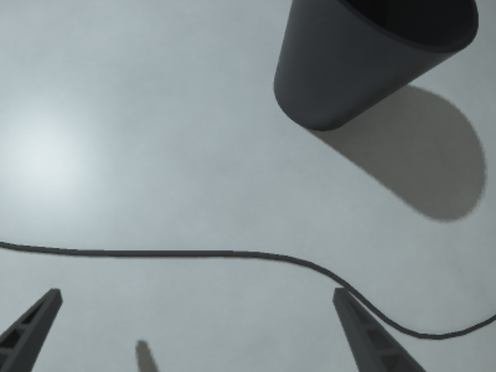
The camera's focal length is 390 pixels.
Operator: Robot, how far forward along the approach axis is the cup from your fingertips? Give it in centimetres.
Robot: 2.5 cm.
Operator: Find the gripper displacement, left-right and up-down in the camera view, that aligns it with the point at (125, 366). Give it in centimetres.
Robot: Left by 4.3 cm; down by 6.7 cm.
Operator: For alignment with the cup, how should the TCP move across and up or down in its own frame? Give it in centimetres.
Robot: Right by 6.0 cm; up by 9.4 cm.
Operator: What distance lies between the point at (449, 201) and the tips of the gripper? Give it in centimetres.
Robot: 19.3 cm.
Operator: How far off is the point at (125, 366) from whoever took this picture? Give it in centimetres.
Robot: 20.4 cm.
